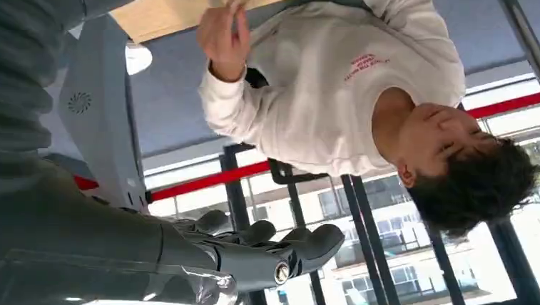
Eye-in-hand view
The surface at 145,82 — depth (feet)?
about 6.8 ft
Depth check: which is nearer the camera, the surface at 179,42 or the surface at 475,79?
the surface at 179,42
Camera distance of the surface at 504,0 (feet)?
about 4.8 ft
